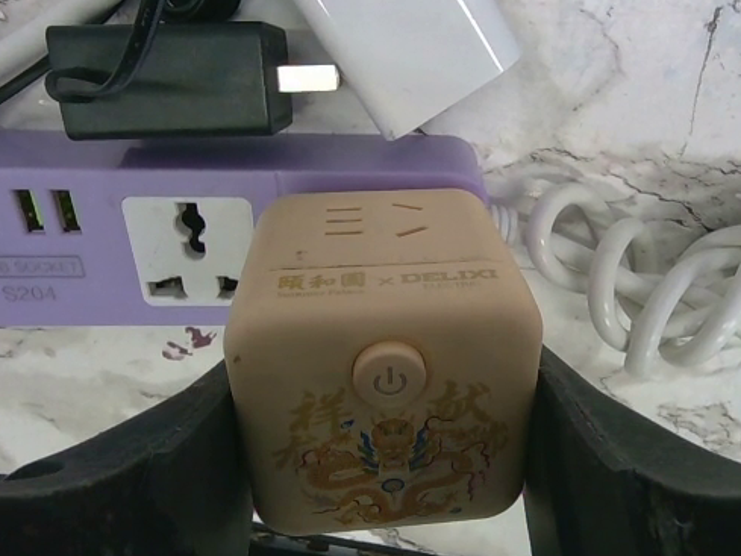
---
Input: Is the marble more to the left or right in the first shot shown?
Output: Right.
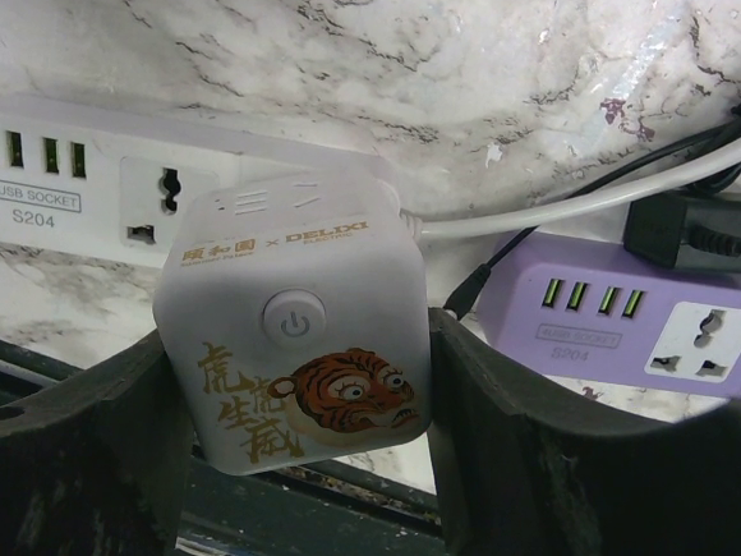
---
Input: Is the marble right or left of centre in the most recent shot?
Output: Right.
